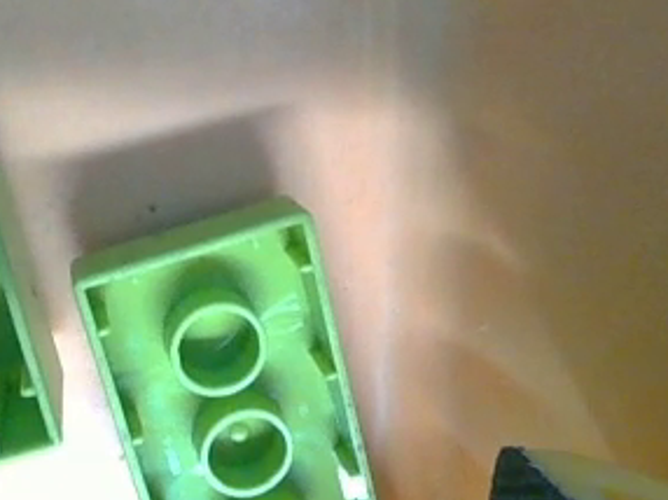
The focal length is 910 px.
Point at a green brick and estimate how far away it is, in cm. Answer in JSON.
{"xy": [209, 323], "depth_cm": 12.2}
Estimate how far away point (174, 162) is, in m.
0.125
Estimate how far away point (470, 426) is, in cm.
13.0
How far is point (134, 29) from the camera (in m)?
0.120
